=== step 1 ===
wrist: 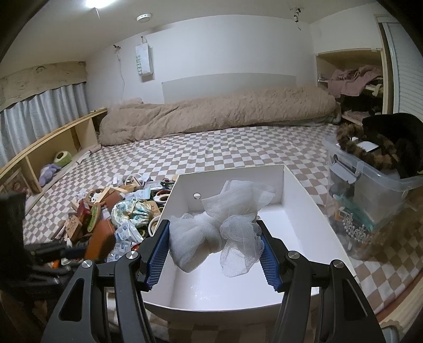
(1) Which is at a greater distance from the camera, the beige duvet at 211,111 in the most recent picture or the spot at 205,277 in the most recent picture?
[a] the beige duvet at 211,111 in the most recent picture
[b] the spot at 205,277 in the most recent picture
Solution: a
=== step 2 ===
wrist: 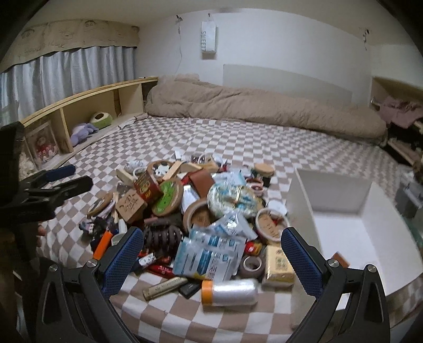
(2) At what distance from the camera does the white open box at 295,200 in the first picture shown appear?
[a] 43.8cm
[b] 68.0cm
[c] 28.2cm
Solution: c
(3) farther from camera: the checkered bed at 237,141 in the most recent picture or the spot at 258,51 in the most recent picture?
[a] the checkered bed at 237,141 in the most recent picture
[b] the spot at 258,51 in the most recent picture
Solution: b
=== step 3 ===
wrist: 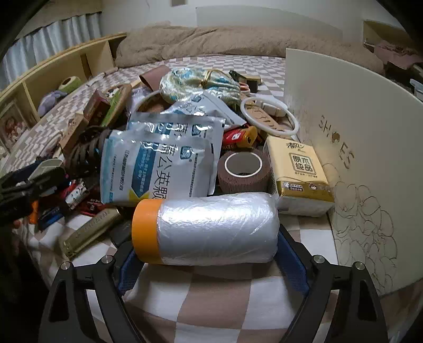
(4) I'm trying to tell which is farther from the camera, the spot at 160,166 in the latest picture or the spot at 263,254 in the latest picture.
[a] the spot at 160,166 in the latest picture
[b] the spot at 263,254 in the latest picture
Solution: a
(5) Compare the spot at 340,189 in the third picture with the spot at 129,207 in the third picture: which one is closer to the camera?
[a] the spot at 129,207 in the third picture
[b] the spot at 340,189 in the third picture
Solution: b
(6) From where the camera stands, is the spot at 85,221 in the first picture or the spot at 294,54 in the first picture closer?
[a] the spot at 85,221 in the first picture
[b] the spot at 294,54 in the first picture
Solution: a
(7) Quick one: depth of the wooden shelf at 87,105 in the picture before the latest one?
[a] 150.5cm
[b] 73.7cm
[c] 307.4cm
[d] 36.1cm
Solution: b
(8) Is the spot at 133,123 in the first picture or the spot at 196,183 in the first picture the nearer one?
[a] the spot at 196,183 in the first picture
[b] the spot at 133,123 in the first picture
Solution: a
